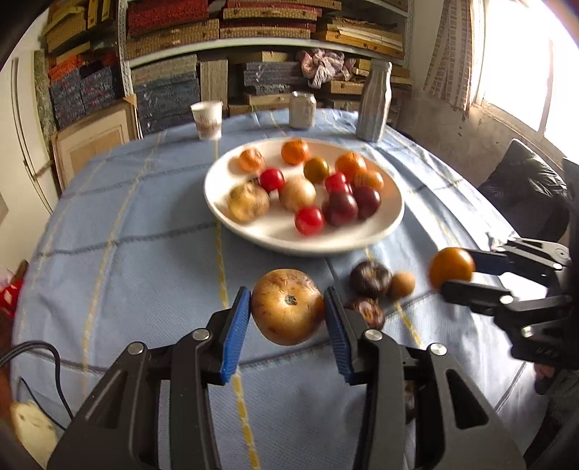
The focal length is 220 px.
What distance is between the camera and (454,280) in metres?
0.110

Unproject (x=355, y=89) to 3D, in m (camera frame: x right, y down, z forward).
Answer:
(0.441, -0.942, 1.133)

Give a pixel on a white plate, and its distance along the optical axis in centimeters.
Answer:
(361, 246), 19.4 centimeters

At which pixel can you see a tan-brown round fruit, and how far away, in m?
(287, 307), 0.112 m

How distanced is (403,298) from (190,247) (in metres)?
0.232

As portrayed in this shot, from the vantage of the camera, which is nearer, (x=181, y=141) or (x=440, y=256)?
(x=440, y=256)

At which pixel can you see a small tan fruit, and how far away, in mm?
[401, 286], 182 mm

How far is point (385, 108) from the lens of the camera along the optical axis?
0.420 m

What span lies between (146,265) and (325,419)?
22.7cm

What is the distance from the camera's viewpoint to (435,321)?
17.1 cm

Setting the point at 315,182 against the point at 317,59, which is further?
the point at 317,59

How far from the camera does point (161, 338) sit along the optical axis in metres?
0.158

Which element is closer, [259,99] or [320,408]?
[320,408]

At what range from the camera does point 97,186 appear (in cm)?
32.2

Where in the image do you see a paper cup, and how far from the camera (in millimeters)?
(207, 120), 412 millimeters

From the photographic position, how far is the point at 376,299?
0.179 meters

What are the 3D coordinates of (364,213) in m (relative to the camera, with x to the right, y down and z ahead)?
(0.090, -0.029, 0.246)

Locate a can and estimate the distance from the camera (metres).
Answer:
(301, 108), 0.460 metres

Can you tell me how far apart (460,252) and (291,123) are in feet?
1.608

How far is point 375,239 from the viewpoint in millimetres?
198

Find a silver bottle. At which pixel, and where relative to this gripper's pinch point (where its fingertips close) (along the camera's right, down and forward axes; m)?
[373, 101], offset (0.200, -0.348, 0.282)

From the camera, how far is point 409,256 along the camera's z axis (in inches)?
9.19

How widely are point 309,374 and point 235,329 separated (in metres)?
0.097
